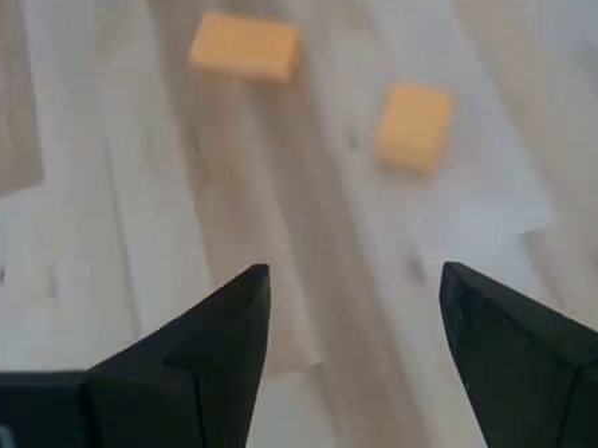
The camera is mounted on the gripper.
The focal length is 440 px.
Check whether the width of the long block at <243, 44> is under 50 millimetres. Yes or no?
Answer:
Yes.
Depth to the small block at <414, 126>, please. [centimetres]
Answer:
About 19.9 centimetres.
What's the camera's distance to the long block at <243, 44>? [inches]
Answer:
About 9.7 inches.
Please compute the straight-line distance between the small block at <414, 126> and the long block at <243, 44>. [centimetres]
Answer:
About 11.2 centimetres.
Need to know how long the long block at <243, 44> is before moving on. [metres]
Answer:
About 0.062 metres.
